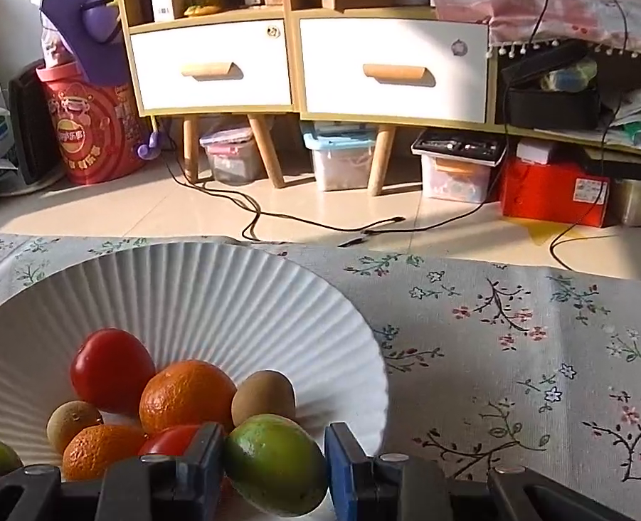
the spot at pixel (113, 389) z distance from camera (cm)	21
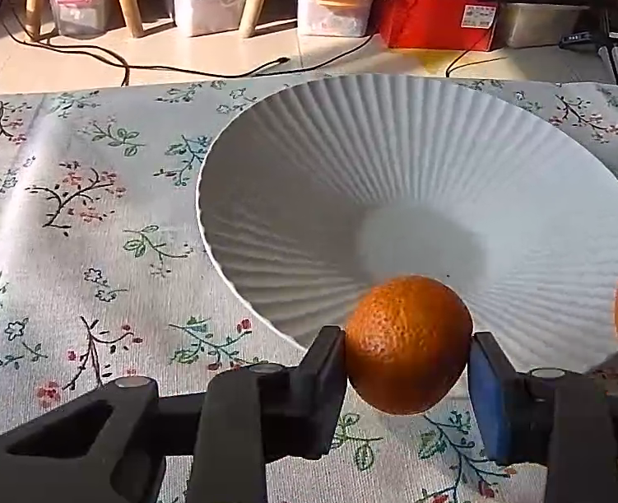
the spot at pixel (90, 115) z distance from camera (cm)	36
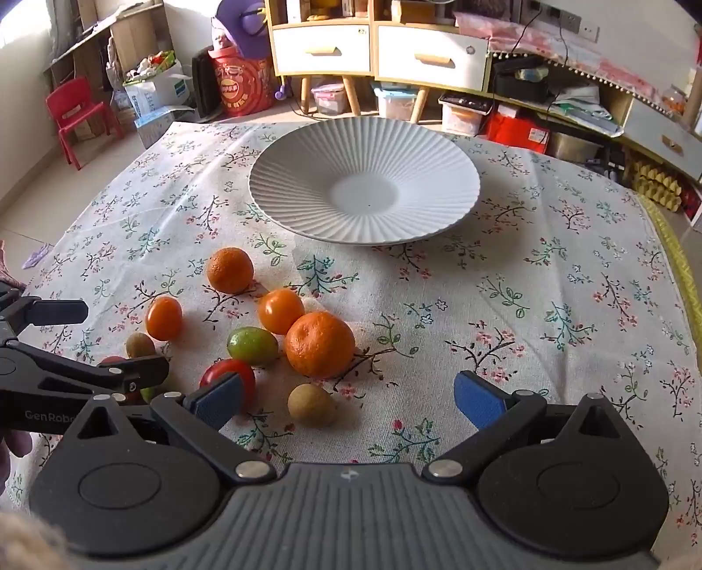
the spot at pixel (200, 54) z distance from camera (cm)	98
